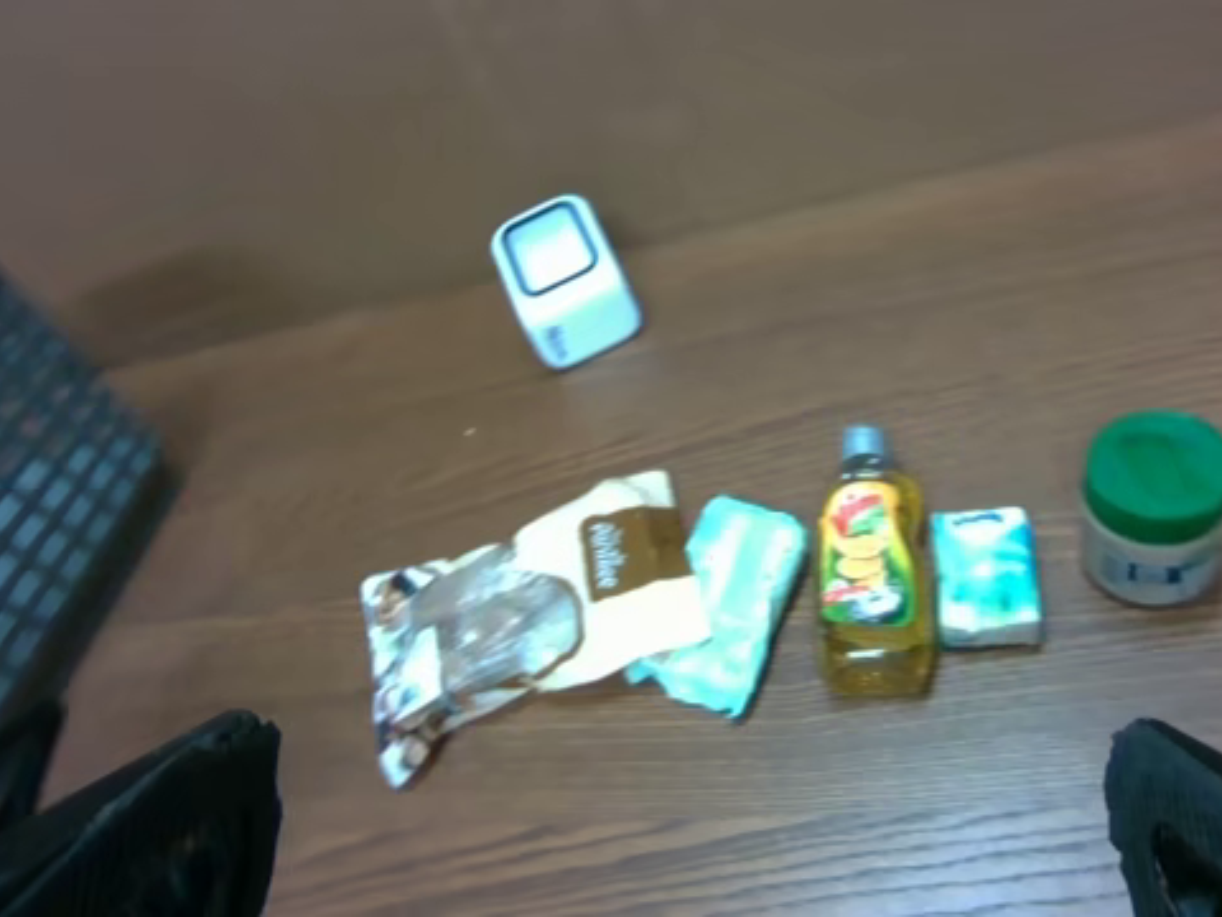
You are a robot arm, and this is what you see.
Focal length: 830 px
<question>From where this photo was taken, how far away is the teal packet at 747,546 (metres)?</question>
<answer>~0.498 m</answer>
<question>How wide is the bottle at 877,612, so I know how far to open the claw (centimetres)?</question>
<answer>~5.4 cm</answer>
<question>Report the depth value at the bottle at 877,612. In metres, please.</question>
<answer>~0.429 m</answer>
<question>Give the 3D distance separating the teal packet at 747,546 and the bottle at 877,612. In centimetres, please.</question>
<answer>~9.8 cm</answer>
